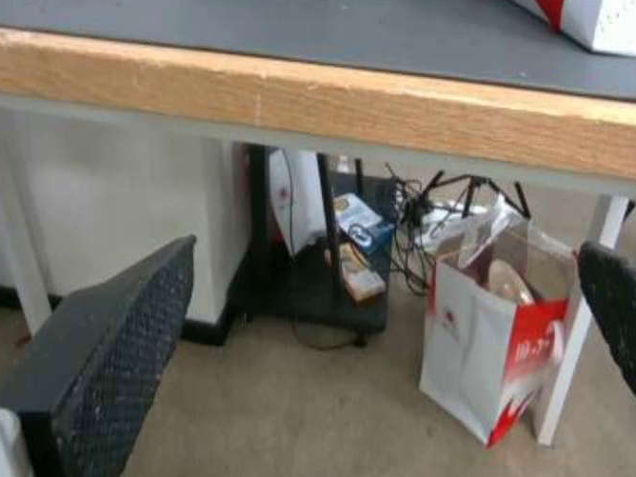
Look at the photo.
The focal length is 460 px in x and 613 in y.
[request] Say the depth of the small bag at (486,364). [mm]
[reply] approx. 971 mm
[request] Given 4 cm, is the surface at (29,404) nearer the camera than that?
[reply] no
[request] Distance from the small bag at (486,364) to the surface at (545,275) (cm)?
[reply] approx. 23.3 cm
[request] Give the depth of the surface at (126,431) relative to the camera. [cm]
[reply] approx. 8.5 cm
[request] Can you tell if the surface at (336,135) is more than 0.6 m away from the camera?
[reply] no
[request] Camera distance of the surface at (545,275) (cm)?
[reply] approx. 105.2 cm
